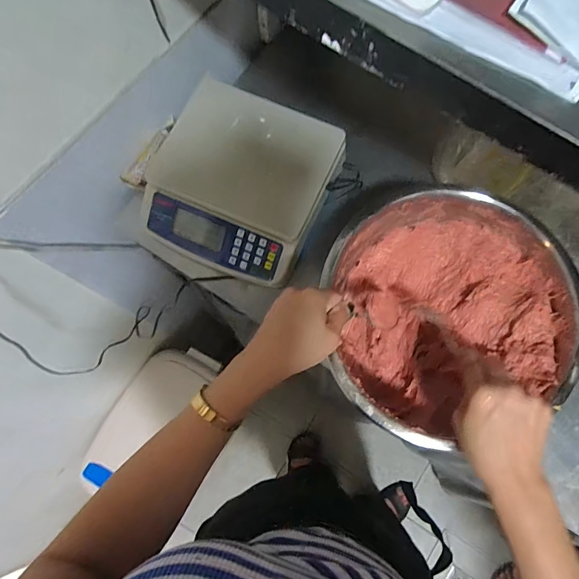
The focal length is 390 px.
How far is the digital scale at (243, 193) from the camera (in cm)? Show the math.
Endpoints: (268, 99), (198, 277)
Physical size ≈ 25.5 cm
Apparent size = sqrt((268 - 198)^2 + (277 - 99)^2) = 191 px
Depth = focal length * physical size / apparent size = 390 * 25.5 / 191 = 52.1 cm
